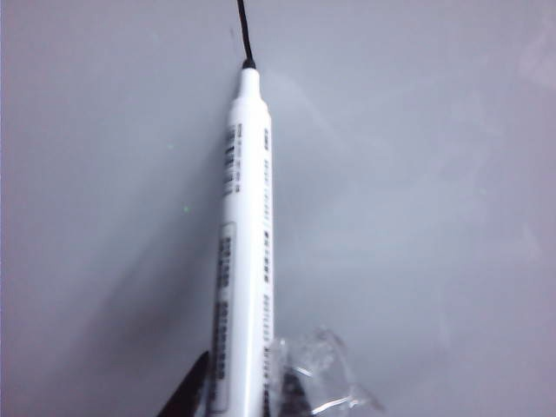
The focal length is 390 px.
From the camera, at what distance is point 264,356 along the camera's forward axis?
3.55 inches

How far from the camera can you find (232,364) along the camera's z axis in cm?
8.6

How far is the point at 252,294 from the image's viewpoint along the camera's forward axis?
9.6 cm

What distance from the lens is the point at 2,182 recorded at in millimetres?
164

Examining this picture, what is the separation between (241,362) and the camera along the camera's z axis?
0.086 meters

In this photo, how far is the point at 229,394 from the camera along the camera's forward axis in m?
0.081
